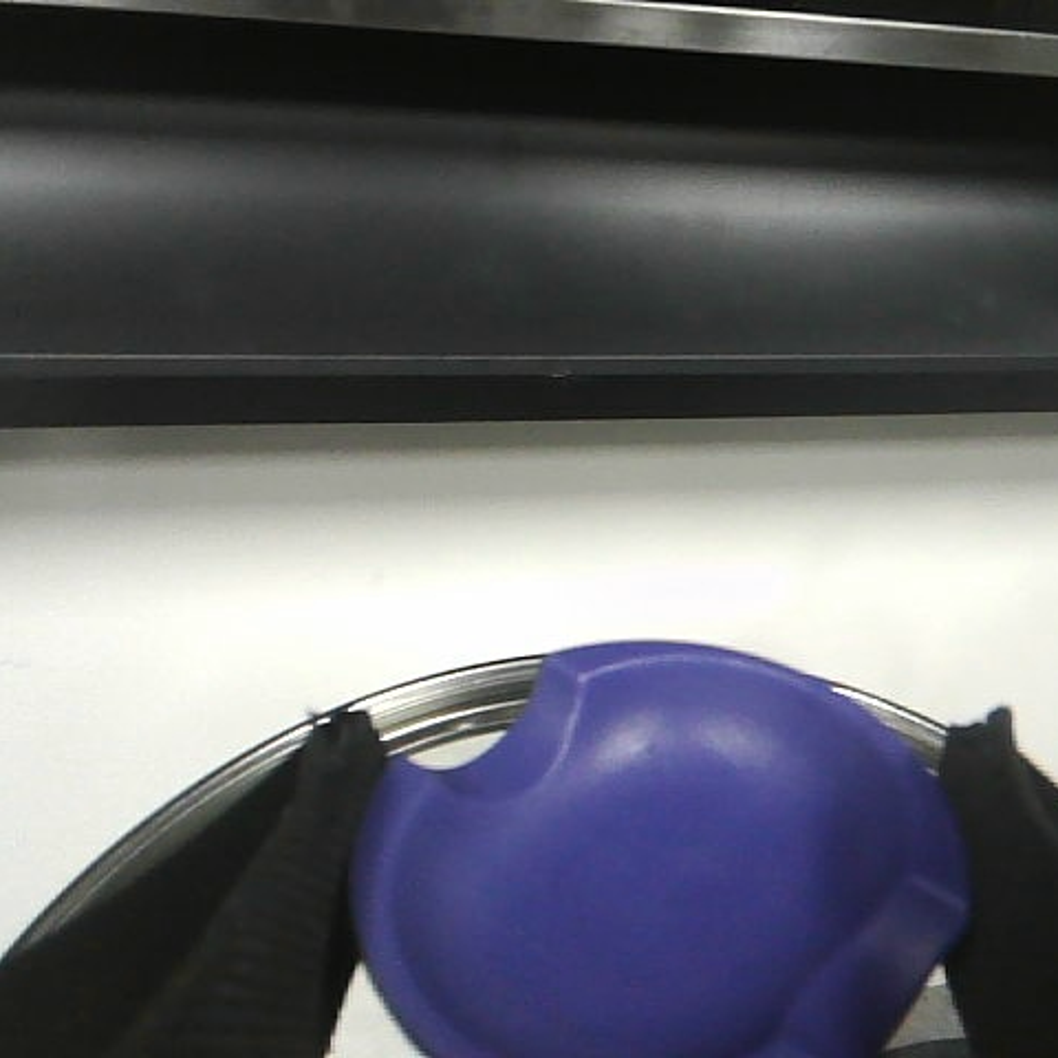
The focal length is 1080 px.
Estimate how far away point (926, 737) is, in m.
0.219
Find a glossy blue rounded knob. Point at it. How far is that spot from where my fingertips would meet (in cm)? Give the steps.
Where the fingertips would meet: pixel (663, 794), depth ≈ 11.6 cm
Glossy blue rounded knob: pixel (697, 860), depth ≈ 10.7 cm
Forward = object depth - fingertip depth = 10.7 - 11.6 = -0.9 cm
Right of the fingertips ≈ 0.3 cm
Down from the fingertips ≈ 0.4 cm
Total distance = √(forward² + right² + down²) = √((-0.9)² + 0.3² + 0.4²) = 1.0 cm
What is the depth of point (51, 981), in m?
0.063
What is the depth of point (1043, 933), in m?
0.079
